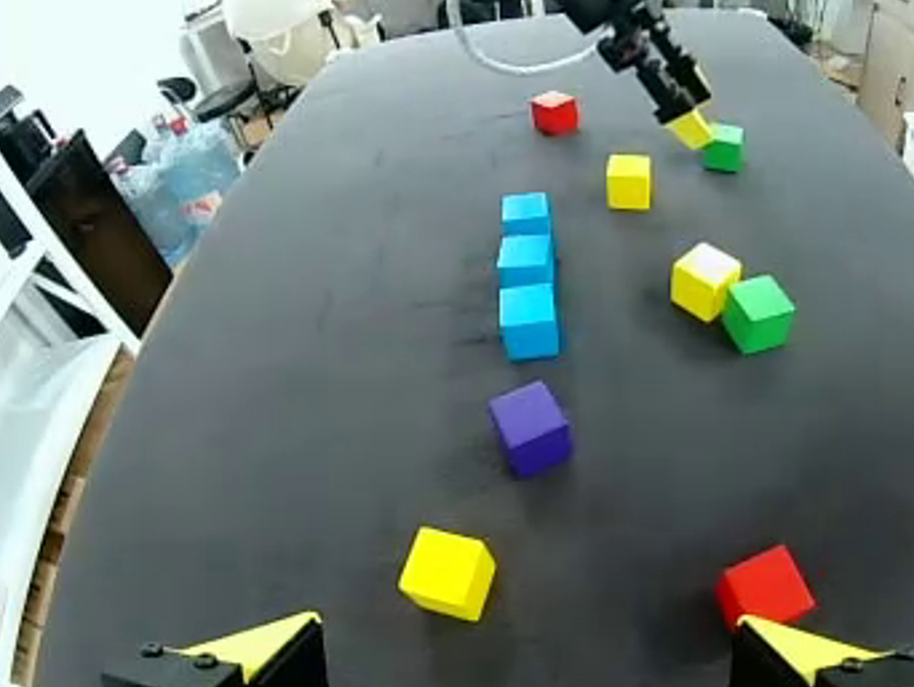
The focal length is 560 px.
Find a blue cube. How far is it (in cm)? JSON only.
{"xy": [527, 306], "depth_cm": 30.9}
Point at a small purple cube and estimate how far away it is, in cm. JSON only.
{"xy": [533, 426], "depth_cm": 26.5}
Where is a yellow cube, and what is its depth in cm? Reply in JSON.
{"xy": [450, 568], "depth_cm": 23.1}
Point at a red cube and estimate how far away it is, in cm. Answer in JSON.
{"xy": [763, 586], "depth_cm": 20.8}
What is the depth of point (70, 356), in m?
1.396
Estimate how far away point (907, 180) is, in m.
0.389
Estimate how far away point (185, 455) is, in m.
0.322
